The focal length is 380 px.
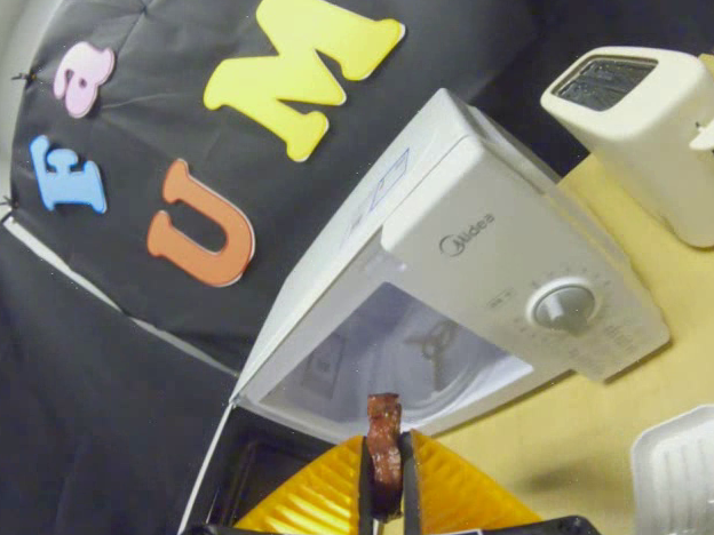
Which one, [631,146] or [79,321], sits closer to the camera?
[631,146]

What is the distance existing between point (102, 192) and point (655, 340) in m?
1.089

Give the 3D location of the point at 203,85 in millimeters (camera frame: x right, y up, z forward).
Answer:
(-327, 443, 633)

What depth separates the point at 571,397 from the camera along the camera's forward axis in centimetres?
29.8

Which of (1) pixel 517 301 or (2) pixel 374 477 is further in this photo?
(1) pixel 517 301

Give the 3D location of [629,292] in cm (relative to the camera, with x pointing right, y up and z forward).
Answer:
(17.6, -1.5, 18.7)

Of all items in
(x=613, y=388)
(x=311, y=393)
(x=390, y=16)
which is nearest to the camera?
(x=613, y=388)

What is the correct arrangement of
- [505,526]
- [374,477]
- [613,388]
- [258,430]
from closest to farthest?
[505,526] < [374,477] < [613,388] < [258,430]

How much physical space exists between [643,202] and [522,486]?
0.371 metres

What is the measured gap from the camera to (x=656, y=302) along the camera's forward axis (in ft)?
0.858

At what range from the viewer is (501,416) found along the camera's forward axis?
1.203 ft

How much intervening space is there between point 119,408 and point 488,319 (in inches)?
40.81

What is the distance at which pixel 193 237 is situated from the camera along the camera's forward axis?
2.597ft

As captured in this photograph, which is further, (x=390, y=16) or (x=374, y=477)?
(x=390, y=16)

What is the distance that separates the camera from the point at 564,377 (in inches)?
12.66

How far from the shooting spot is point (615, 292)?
18.9cm

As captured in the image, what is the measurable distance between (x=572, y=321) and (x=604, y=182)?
0.351 meters

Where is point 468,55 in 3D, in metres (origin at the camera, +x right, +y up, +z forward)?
(0.181, 0.409, 0.494)

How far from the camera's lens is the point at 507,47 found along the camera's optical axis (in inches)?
18.20

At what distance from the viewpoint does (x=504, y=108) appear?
1.752 feet

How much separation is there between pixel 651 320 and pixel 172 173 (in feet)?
2.836

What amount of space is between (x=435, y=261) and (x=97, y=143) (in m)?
0.931

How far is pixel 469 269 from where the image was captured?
0.198 m
